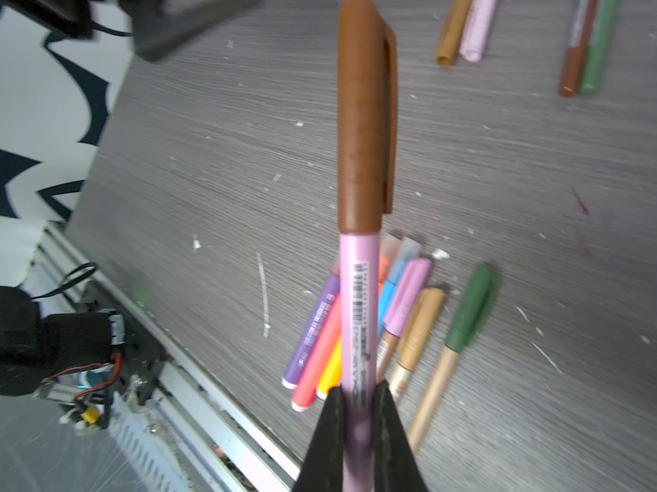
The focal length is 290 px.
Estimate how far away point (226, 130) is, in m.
0.355
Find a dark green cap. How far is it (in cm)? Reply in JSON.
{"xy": [482, 288], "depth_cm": 19.6}
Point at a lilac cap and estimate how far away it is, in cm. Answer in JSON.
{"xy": [416, 273], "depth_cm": 21.6}
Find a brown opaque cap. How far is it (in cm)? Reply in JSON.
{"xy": [366, 65], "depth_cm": 7.5}
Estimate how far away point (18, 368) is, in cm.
26.6
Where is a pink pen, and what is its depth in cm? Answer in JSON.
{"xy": [482, 8], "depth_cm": 22.8}
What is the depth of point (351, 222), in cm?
7.9
